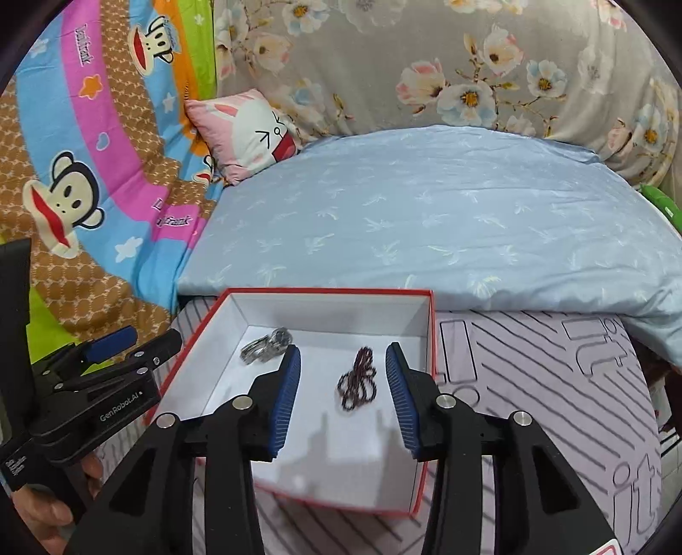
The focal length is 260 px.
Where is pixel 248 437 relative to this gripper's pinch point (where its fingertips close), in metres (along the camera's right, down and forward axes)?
(-0.029, 0.008, -0.064)

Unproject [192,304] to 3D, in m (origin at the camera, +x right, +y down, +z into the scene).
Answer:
(-0.246, 0.027, 0.384)

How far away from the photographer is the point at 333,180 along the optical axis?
574 millimetres

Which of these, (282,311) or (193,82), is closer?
(282,311)

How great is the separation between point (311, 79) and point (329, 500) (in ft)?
3.569

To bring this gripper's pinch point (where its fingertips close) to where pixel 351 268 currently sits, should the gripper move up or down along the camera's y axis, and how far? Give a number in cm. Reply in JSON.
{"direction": "up", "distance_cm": 6.0}

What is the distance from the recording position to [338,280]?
0.308m

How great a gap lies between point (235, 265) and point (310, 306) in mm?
171

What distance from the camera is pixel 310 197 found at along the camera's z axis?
51.6cm

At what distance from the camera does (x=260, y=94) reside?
79.7 cm

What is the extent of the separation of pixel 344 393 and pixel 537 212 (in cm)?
42.3

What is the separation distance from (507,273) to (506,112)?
32.57 inches

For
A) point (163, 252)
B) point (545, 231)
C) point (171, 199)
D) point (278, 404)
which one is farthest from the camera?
point (171, 199)

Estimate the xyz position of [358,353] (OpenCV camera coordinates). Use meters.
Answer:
(0.015, 0.062, 0.246)

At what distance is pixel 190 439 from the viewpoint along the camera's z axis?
6.3cm

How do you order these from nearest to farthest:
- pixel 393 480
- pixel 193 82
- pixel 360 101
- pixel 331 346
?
pixel 393 480
pixel 331 346
pixel 193 82
pixel 360 101

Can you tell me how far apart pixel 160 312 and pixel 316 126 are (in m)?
0.879

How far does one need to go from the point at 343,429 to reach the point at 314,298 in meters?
0.129

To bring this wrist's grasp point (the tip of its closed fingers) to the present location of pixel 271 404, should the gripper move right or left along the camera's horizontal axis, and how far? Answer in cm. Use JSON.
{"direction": "left", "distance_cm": 2.5}

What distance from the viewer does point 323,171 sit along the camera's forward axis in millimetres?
645

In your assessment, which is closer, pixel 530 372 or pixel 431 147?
pixel 530 372

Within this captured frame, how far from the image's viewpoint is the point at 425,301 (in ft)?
0.763

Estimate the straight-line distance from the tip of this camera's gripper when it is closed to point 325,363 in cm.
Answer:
14.5

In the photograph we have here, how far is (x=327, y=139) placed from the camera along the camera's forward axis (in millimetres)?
907

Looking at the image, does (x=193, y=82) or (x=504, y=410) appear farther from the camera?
(x=193, y=82)

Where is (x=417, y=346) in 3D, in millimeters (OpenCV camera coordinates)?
(77, 61, 258)

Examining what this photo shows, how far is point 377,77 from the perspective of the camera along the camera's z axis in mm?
693
